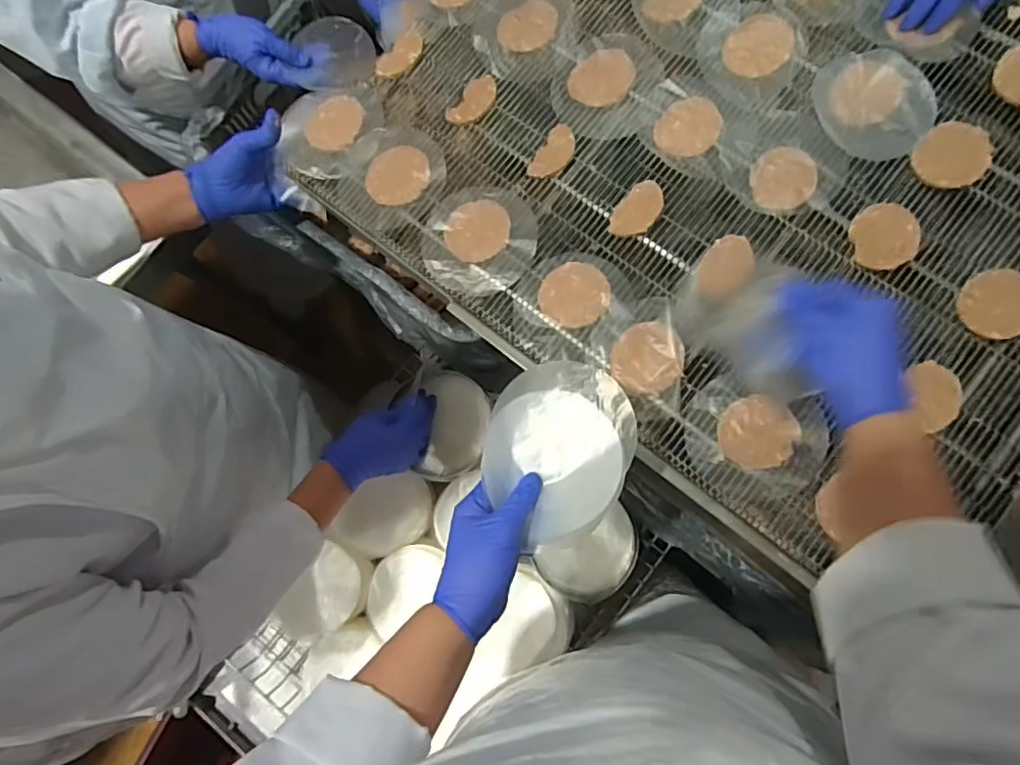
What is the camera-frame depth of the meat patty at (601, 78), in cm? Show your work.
Edges: (567, 78), (635, 78)
True span across the line of sight ≈ 7.5 cm
Apparent span = 635 - 567 = 68 px
Focal length ≈ 580 px
Distance = focal length · true span / apparent span = 580 · 7.5 / 68 = 64.0 cm
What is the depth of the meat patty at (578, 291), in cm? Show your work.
Edges: (536, 295), (611, 295)
True span across the line of sight ≈ 7.7 cm
Apparent span = 611 - 536 = 75 px
Distance = focal length · true span / apparent span = 580 · 7.7 / 75 = 59.5 cm
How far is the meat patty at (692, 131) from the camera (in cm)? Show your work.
Edges: (653, 127), (722, 127)
True span across the line of sight ≈ 7.3 cm
Apparent span = 722 - 653 = 69 px
Distance = focal length · true span / apparent span = 580 · 7.3 / 69 = 61.4 cm
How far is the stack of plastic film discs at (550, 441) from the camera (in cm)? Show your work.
Edges: (555, 360), (555, 543)
True span across the line of sight ≈ 15.0 cm
Apparent span = 543 - 360 = 183 px
Distance = focal length · true span / apparent span = 580 · 15.0 / 183 = 47.5 cm
